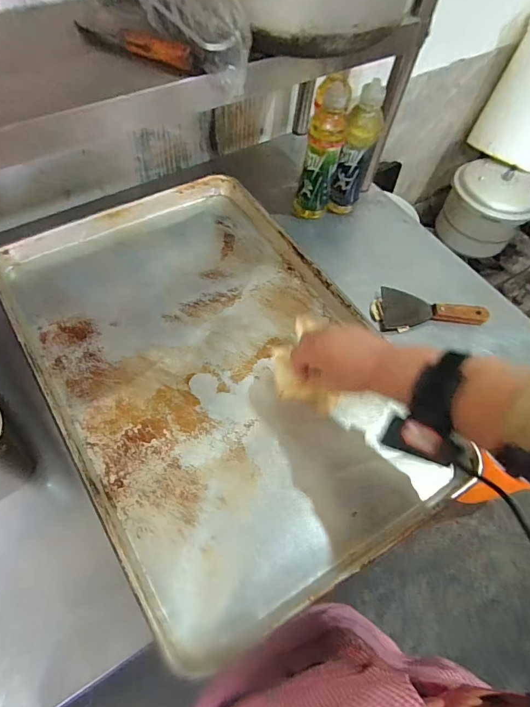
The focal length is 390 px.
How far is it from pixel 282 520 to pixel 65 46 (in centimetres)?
69.6

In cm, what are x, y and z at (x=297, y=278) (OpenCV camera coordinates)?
(4.6, -10.8, 62.0)

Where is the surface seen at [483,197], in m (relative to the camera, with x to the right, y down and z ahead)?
(0.684, -0.474, 1.365)

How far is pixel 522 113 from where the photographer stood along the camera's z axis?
140.1 centimetres

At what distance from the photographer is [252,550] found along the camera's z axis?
39.5 cm

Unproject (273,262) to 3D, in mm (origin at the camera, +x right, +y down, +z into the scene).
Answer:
(11, -134, 634)

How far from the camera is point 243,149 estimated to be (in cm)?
104.7

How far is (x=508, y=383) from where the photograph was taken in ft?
1.015

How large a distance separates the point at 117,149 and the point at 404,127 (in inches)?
36.68

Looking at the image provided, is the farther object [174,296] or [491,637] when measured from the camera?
[491,637]

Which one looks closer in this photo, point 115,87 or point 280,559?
point 280,559

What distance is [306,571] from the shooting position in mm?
385

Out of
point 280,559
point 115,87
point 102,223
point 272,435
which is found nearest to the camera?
point 280,559

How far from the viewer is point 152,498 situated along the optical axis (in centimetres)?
41.7

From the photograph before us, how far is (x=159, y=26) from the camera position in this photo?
1.989 ft

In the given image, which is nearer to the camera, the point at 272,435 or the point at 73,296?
the point at 272,435

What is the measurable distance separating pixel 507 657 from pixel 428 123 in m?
1.697

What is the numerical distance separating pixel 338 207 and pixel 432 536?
1.115 meters

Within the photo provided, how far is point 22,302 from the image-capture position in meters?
0.545

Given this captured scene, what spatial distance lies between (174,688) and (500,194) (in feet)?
5.961

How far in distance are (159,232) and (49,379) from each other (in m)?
0.298

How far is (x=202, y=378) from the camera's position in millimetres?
505

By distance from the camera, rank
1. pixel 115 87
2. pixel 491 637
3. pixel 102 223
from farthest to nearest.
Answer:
pixel 491 637
pixel 102 223
pixel 115 87
